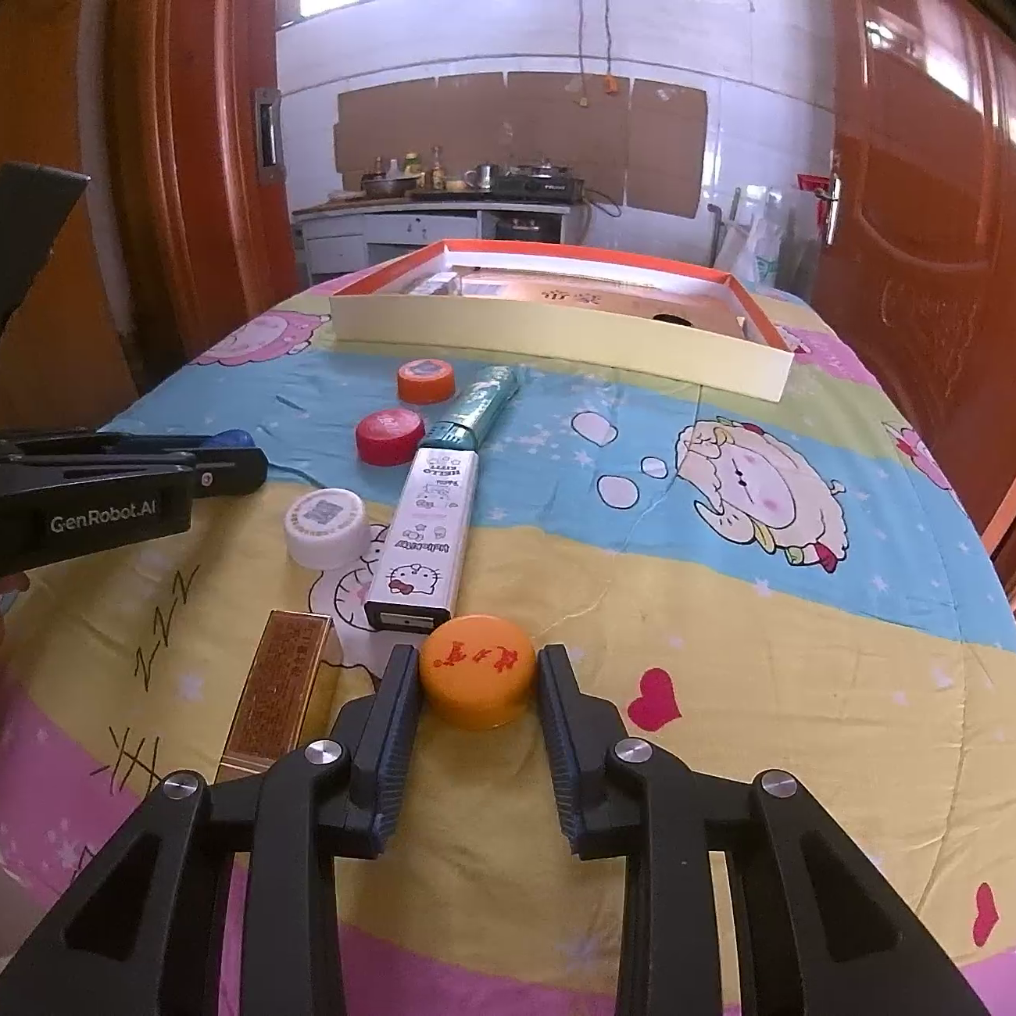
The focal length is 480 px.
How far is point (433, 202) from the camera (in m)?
1.502
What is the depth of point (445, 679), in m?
0.109
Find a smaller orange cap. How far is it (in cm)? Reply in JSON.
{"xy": [476, 668], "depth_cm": 11.1}
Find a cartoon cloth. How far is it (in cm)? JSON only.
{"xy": [771, 580], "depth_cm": 14.8}
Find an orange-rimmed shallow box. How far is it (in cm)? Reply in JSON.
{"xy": [433, 308], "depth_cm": 27.2}
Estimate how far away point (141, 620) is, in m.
0.133
